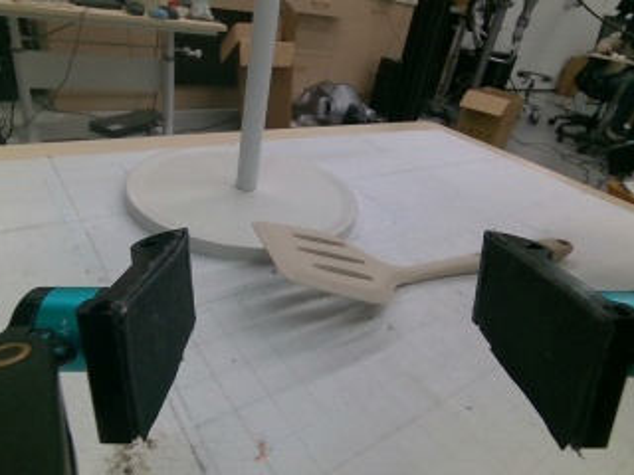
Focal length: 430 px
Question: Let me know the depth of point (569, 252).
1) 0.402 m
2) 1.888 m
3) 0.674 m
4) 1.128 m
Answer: 1

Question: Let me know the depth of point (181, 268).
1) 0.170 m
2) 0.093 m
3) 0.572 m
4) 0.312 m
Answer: 2

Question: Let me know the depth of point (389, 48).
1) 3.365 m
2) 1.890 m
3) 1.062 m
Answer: 1

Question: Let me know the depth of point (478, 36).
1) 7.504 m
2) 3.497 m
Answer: 2

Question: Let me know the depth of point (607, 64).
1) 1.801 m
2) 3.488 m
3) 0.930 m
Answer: 2

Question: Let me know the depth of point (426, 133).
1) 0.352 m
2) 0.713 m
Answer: 2

